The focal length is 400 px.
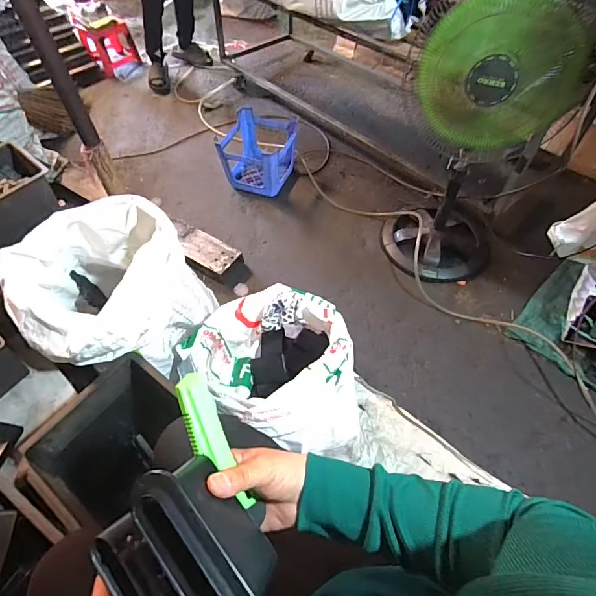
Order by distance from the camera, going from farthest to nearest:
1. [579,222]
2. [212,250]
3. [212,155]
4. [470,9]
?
[212,155] → [212,250] → [579,222] → [470,9]

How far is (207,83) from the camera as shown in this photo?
228.5 cm

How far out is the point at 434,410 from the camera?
1.24 metres

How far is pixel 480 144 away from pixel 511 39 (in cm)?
37.7

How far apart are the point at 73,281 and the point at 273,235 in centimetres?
80.3

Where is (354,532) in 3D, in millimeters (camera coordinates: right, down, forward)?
(51, 214, 379)

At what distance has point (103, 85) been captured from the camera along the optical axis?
2351 millimetres

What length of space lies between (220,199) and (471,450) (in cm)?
133.9

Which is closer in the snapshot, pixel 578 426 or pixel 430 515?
pixel 430 515

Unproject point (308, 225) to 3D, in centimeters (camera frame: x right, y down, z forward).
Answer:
(4.2, -30.8, 166.1)

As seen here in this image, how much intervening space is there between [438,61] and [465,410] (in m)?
0.99

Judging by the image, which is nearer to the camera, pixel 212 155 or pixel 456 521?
pixel 456 521

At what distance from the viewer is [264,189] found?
174.1 cm

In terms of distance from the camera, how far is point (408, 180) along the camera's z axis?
5.816ft

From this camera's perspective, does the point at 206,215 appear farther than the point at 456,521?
Yes

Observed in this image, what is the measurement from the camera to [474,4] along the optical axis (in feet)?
3.01

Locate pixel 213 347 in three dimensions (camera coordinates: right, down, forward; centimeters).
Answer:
(-22.1, 12.9, 103.6)

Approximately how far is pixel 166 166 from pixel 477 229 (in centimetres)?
142.8

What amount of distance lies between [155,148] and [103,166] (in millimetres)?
624

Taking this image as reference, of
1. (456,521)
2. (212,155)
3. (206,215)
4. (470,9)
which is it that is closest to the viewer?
(456,521)

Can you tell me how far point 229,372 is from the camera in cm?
117.2

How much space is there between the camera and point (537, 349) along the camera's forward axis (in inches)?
52.40

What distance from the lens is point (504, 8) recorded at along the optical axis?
0.87 m
